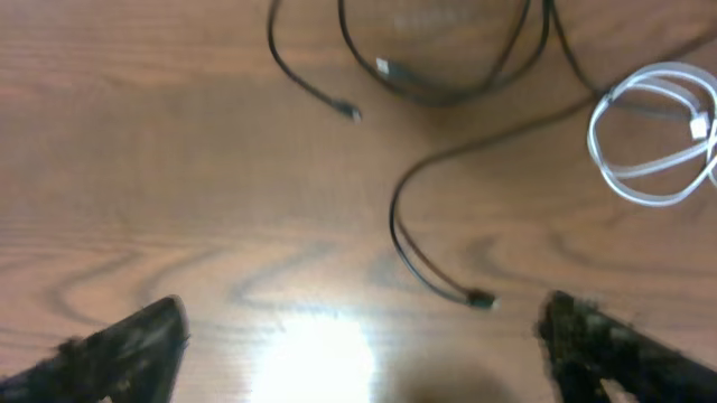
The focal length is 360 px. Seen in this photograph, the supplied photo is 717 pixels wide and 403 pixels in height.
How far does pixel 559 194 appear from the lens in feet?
1.119

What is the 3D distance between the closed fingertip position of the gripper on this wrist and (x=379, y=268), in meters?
0.255

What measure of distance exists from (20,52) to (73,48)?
0.198ft

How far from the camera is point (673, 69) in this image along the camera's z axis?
1.130ft

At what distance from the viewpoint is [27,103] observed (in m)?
0.391

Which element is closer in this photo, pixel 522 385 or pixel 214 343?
pixel 522 385

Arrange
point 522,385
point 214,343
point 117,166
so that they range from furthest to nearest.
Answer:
point 117,166
point 214,343
point 522,385

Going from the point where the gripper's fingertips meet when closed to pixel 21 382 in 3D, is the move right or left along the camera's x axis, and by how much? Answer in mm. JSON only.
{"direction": "left", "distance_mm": 53}

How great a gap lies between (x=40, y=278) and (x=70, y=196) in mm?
88

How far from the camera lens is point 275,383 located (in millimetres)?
343

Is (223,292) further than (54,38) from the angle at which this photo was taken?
No

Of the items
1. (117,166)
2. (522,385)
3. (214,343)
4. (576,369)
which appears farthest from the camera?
(117,166)

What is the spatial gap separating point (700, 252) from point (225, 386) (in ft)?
1.502

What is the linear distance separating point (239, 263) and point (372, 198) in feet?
0.478

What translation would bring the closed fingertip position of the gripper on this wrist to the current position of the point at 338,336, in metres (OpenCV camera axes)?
(-0.015, 0.094, 0.248)

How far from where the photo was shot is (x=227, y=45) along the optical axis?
381 millimetres

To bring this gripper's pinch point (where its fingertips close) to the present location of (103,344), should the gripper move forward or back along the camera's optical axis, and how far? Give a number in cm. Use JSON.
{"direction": "back", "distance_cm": 2.5}

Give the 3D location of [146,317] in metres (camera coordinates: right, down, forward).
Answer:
(-0.047, 0.026, 0.081)

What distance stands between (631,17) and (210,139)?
1.428 feet

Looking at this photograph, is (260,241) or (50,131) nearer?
(260,241)

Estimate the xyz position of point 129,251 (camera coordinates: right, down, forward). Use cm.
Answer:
(-22.9, 5.2, 36.6)

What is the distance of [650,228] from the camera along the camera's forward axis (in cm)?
33.2

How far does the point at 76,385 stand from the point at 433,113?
34.2 centimetres

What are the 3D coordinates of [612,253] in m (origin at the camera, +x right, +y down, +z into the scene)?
(0.237, 0.050, 0.333)

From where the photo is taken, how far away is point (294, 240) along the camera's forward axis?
35.5 centimetres

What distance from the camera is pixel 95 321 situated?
14.24 inches

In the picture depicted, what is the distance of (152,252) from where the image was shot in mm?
364
